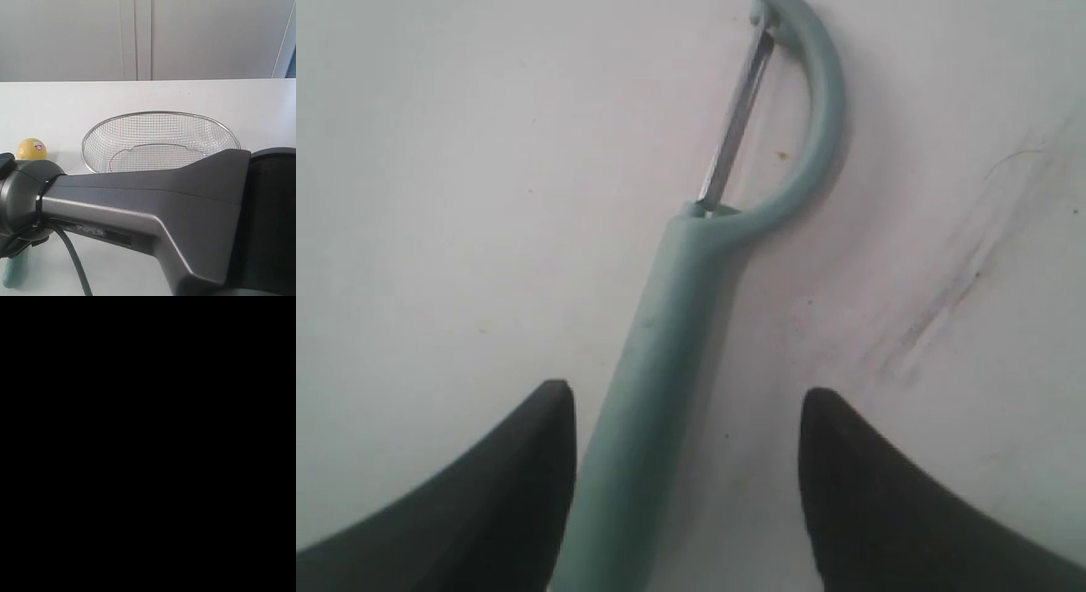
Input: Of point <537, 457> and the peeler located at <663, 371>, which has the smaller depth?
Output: Point <537, 457>
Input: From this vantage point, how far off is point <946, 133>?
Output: Around 16.1 centimetres
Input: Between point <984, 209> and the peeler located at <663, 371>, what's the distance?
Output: Around 9.3 centimetres
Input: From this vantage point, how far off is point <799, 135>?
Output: Around 16.2 centimetres
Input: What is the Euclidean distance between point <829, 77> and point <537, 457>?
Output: Around 11.9 centimetres
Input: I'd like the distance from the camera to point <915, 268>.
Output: Around 15.9 centimetres
